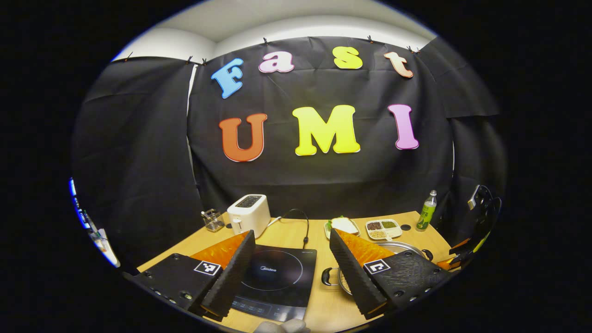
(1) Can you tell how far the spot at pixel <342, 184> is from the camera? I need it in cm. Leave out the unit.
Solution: 71.8
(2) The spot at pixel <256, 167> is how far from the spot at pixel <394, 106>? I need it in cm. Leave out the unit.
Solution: 85.2
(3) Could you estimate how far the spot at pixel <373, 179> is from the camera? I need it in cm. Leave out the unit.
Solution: 69.0
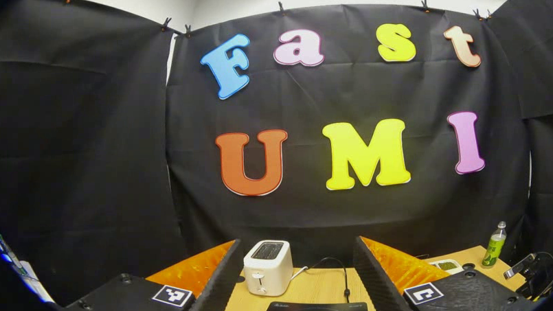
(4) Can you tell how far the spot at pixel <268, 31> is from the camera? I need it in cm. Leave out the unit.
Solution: 88.4
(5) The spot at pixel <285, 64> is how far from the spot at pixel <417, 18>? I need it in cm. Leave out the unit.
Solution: 71.9
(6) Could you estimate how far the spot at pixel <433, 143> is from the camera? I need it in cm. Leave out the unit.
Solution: 69.6
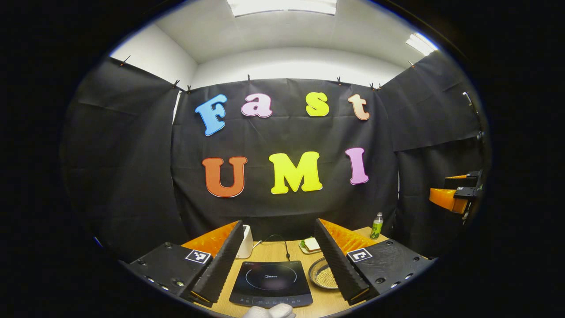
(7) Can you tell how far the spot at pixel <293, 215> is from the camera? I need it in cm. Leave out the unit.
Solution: 83.3
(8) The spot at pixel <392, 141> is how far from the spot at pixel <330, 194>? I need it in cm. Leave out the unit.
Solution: 74.8
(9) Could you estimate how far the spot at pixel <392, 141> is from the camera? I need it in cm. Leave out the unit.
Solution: 91.2
